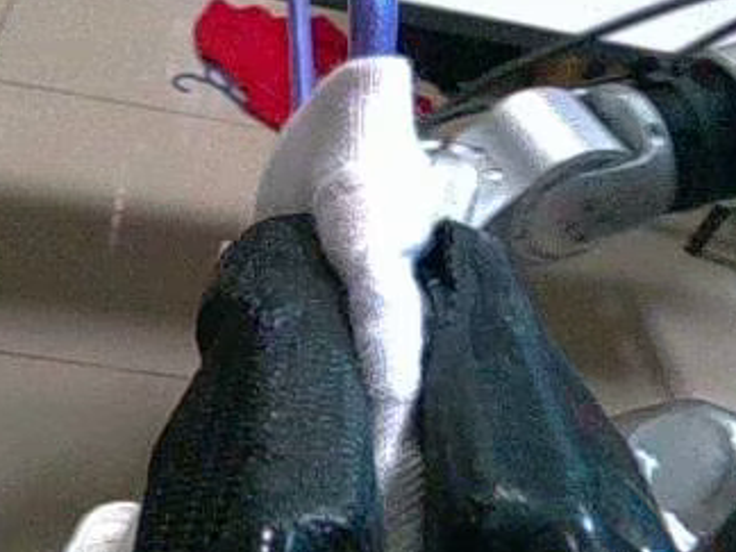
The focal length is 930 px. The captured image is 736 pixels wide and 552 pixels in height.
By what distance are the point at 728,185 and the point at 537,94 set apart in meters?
0.077

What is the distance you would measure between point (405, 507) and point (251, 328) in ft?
0.055

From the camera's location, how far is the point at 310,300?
0.236ft

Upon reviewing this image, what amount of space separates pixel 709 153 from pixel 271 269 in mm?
294

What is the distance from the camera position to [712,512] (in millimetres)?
448

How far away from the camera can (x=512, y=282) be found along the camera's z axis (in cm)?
7.7

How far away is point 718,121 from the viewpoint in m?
0.335

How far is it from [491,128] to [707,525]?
23.6 cm

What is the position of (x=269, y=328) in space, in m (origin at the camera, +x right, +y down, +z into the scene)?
(-0.007, 0.004, 0.069)

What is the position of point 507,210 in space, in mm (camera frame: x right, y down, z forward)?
(46, -22, 313)

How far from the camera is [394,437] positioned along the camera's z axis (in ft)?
0.227

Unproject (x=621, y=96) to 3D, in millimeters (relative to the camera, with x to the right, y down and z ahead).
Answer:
(89, -64, 332)

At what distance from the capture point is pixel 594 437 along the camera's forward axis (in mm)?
65

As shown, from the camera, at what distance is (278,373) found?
0.066m

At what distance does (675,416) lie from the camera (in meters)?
0.481

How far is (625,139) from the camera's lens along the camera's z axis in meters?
0.323
